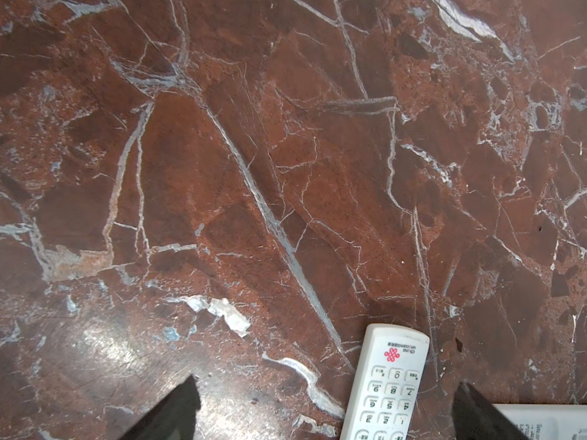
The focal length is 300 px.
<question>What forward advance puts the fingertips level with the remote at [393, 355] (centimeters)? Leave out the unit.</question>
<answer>9.1</answer>
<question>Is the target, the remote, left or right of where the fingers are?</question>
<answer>right</answer>
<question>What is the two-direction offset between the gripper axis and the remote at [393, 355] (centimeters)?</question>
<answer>right by 5.2 / down by 8.1</answer>
